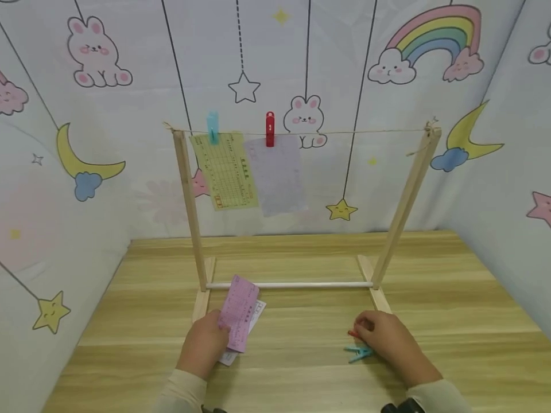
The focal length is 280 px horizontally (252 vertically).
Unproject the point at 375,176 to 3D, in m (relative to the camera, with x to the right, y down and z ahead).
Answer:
(0.265, -0.089, 0.763)

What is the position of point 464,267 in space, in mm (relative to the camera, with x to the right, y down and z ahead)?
(511, 186, 791)

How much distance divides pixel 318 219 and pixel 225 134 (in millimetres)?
503

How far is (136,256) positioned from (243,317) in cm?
40.0

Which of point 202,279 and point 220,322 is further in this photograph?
point 202,279

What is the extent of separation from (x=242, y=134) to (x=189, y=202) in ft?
0.559

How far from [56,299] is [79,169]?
32.3cm

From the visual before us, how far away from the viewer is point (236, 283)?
639 mm

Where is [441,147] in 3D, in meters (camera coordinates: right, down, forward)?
(0.411, -0.163, 0.718)

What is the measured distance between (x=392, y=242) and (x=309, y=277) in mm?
246

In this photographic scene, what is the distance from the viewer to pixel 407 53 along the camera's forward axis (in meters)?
0.572

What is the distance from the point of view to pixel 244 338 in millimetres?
597

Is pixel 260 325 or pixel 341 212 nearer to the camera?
pixel 260 325

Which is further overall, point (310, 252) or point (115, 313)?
point (310, 252)

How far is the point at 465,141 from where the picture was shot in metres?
0.714

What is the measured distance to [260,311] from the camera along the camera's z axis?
65.5 centimetres

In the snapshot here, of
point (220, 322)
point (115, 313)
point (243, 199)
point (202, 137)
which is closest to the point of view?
point (202, 137)

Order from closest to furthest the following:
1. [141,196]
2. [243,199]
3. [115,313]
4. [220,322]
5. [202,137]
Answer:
[202,137] < [243,199] < [220,322] < [115,313] < [141,196]

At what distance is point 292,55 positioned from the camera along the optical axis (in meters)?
0.573

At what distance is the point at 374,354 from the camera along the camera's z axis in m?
0.575

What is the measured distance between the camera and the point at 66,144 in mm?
612

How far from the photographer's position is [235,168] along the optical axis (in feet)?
1.555

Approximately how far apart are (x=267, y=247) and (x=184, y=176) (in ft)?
1.440
